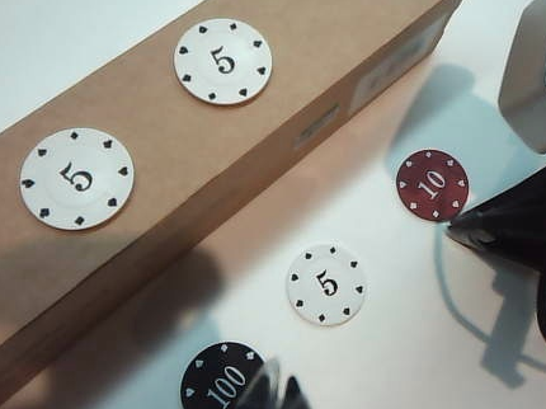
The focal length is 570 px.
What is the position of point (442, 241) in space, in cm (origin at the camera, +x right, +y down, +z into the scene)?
(8.6, 1.9, 28.8)

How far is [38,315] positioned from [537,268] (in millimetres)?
205

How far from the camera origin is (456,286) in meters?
0.282

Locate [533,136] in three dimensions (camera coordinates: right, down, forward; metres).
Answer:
(0.091, -0.023, 0.192)

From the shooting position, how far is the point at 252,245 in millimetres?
283

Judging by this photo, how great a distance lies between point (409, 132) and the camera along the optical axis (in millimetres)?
302

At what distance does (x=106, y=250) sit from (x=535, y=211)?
0.578 feet

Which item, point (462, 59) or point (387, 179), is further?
point (462, 59)

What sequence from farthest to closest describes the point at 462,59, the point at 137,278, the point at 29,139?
the point at 462,59 → the point at 137,278 → the point at 29,139

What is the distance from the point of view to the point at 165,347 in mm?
270

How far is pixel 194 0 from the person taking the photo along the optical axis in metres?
0.315

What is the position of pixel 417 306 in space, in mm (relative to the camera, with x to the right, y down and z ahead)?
(70, 50, 279)

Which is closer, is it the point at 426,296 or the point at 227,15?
the point at 227,15

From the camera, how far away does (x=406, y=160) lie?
11.69 inches

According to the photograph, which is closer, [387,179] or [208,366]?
[208,366]

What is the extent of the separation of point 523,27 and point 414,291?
0.138m

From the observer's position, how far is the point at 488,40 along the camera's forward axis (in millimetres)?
319

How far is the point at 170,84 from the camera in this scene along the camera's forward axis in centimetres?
23.0

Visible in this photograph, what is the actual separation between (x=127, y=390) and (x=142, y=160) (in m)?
0.107

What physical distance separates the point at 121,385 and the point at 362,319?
0.365 ft

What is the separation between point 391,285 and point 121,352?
0.419 ft

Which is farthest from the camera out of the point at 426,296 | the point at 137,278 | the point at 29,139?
the point at 426,296

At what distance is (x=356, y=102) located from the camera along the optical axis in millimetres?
281
